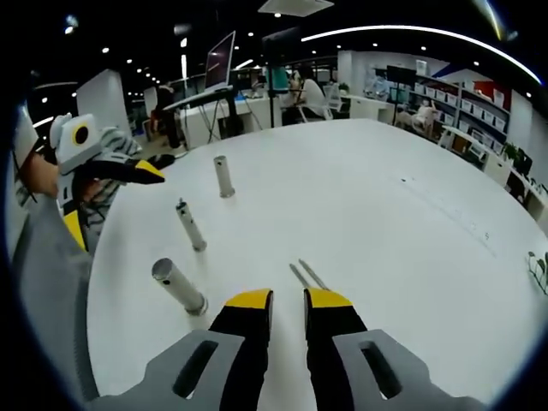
Prompt: Straight-line distance, point <229, 251> to point <417, 131> (centimetres)?
Response: approximately 457.5 centimetres

Prompt: which one closer to camera, point <219, 239> or point <417, 131>?
Response: point <219, 239>

Prompt: Say whether point <336, 161> sits closer to the lens than point <229, 251> does. Write 1 for yes and 0 for no.
Response: 0

Prompt: Depth check: is point <307, 117> in front of point <377, 295> from the camera's point of view? Write 1 for yes and 0 for no.
Response: 0

